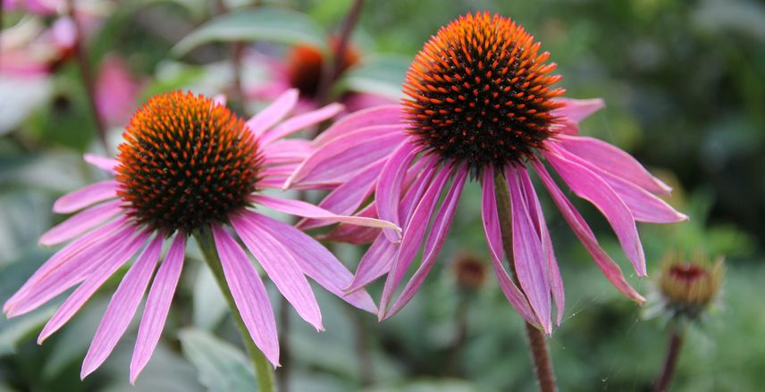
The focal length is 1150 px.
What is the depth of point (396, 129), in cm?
28.1
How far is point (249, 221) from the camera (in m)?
0.272
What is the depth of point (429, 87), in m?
0.268
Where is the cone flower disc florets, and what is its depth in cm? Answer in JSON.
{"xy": [481, 91], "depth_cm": 26.4}
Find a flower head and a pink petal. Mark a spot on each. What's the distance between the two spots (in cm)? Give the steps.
Flower head: pixel (496, 145), depth ~ 26.0 cm
Pink petal: pixel (528, 254), depth ~ 24.7 cm
Offset across the image ~ 2.5 cm
Depth offset = 26.0 - 24.7 = 1.3 cm
Total distance = sqrt(offset across the image**2 + depth offset**2) = sqrt(2.5**2 + 1.3**2) = 2.8 cm
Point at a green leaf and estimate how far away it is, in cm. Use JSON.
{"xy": [256, 29], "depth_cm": 35.7}
